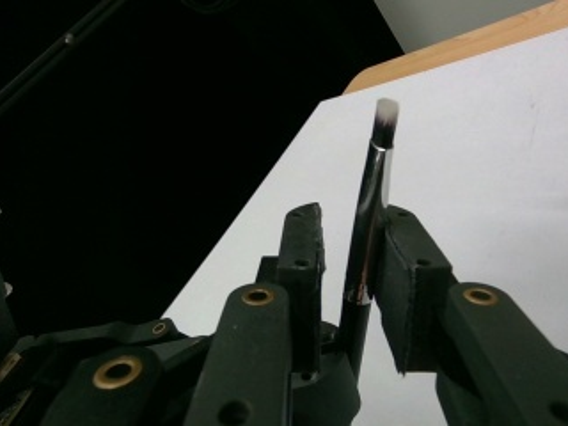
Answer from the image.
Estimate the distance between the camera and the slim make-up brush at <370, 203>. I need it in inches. Roughly 3.0in
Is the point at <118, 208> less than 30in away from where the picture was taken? No
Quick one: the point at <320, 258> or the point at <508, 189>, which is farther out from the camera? The point at <508, 189>
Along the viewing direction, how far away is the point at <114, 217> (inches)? Roughly 45.7in
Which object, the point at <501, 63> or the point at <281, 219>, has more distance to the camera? The point at <281, 219>
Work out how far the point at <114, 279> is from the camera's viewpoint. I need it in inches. Roughly 45.6in
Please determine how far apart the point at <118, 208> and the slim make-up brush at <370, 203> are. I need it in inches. Roughly 47.2in
